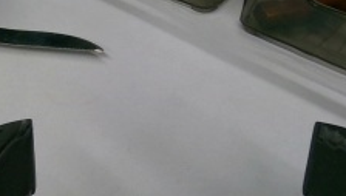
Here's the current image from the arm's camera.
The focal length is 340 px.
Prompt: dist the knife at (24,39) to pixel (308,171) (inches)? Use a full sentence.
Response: The real-world distance between the knife at (24,39) and pixel (308,171) is approximately 7.2 inches.

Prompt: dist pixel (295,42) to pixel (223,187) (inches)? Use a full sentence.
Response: The real-world distance between pixel (295,42) and pixel (223,187) is approximately 4.0 inches.

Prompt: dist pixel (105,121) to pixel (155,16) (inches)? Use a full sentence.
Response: The real-world distance between pixel (105,121) and pixel (155,16) is approximately 3.7 inches.

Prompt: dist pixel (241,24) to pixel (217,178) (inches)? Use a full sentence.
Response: The real-world distance between pixel (241,24) and pixel (217,178) is approximately 4.5 inches.

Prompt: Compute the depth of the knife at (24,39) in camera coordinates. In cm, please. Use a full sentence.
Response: Looking through the camera, the knife at (24,39) is about 20.8 centimeters away.

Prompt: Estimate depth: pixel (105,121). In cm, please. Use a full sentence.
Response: The depth of pixel (105,121) is 16.9 centimeters.

